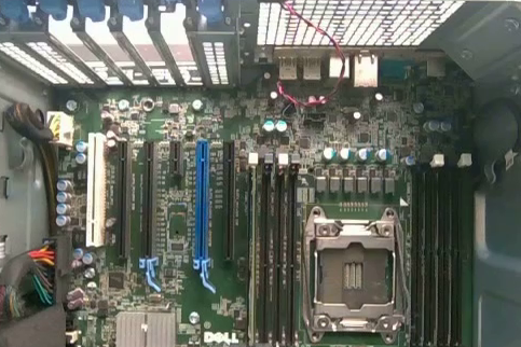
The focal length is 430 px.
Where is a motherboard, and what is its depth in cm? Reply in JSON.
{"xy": [249, 217], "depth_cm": 33.2}
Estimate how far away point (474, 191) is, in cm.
32.7
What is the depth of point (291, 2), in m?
0.235
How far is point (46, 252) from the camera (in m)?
0.307
